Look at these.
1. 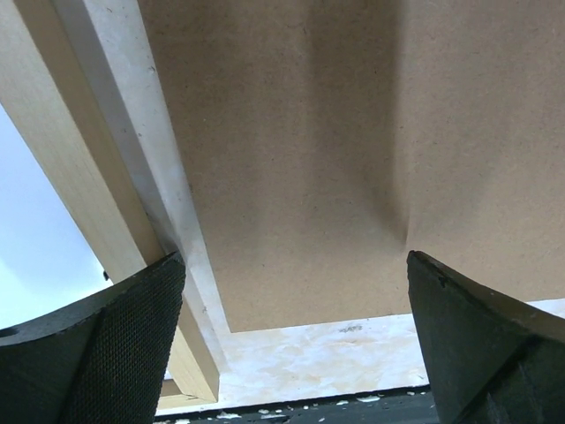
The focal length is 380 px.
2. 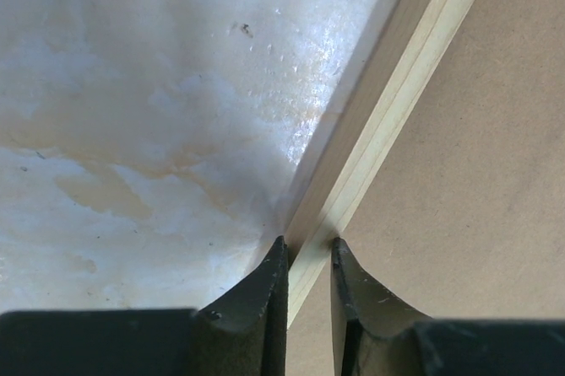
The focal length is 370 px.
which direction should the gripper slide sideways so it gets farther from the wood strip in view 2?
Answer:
left
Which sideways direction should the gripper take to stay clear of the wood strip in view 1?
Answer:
right
